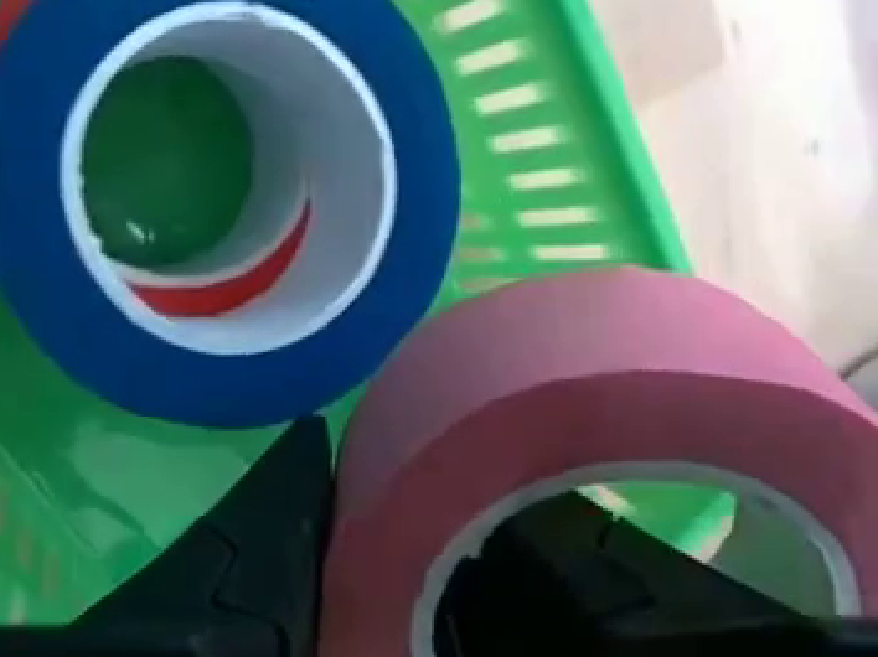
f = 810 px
1. Need the left-right offset of the blue tape roll seen at column 172, row 368 wrt the fingertips.
a: 3 cm to the left
b: 3 cm to the right
a
2. Align with the pink tape roll seen at column 608, row 368: left or right?
a: right
b: left
a
3. How much farther forward along the gripper's axis is the blue tape roll seen at column 172, row 368 than the fingertips?
1 cm
4. The pink tape roll seen at column 608, row 368 — depth?
a: 4 cm
b: 14 cm
c: 7 cm
c
